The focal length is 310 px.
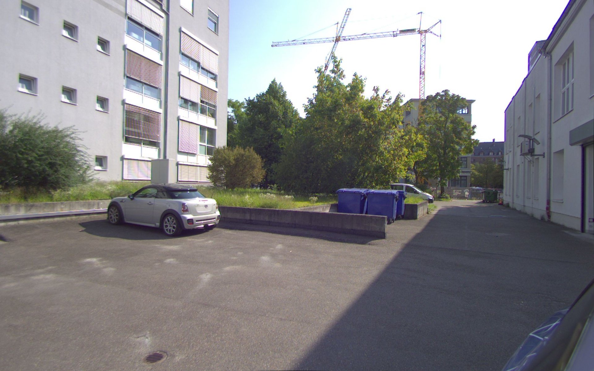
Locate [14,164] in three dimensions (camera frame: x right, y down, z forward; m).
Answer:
(-8.09, -0.49, 8.91)

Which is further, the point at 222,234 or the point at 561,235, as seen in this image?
the point at 561,235

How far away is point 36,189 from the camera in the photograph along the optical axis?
31.3 ft

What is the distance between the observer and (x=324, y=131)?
19590 millimetres

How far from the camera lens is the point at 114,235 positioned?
26.7 ft

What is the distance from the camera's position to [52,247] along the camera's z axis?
6.67 metres

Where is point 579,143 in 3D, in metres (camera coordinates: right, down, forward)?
(11.31, -1.46, 12.12)

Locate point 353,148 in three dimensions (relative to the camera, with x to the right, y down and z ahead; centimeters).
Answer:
(341, -180, 1737)

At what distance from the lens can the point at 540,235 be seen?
10262 mm

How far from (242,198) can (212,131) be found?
1806cm

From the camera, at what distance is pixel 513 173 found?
26.5m

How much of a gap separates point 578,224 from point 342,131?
10864mm

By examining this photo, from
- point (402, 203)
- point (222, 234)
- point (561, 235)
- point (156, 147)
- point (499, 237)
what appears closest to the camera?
point (222, 234)

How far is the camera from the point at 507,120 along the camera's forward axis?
29282 millimetres

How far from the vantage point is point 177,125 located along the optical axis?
71.0ft

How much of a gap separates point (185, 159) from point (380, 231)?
58.8 ft

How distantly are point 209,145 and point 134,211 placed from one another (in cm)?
1651

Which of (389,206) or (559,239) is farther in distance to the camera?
(389,206)

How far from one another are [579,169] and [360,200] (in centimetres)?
858

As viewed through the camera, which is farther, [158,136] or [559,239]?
[158,136]

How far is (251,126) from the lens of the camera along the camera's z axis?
1384 inches

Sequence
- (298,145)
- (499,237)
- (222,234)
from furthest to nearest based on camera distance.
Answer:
(298,145) → (499,237) → (222,234)

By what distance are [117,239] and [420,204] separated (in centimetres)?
1261
